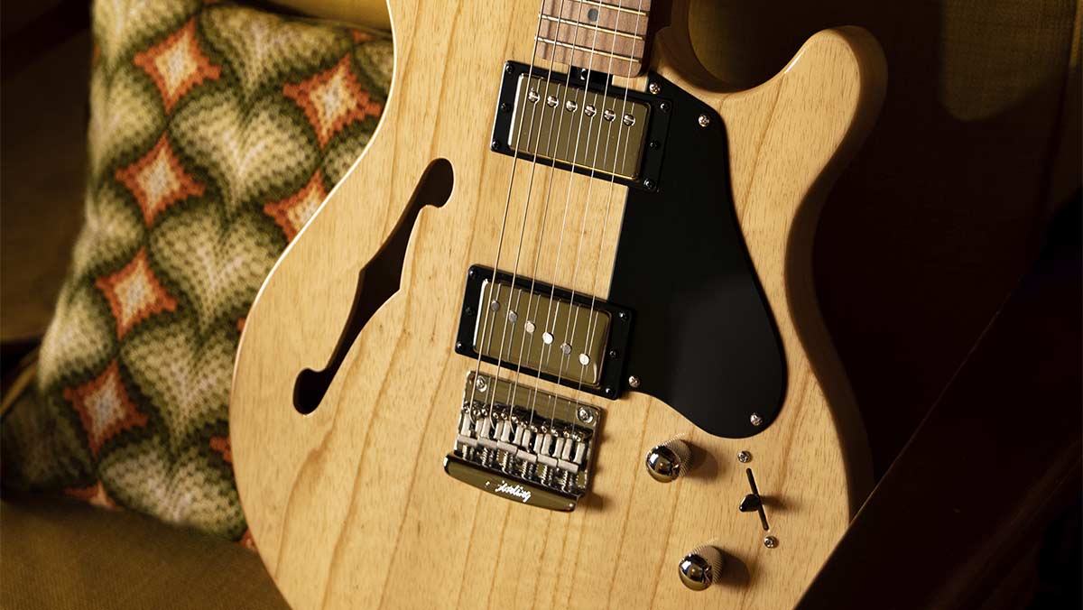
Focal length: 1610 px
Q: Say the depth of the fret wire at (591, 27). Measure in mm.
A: Around 833 mm
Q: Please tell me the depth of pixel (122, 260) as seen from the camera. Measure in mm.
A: Around 1064 mm
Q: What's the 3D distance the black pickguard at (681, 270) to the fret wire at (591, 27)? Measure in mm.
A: Around 134 mm
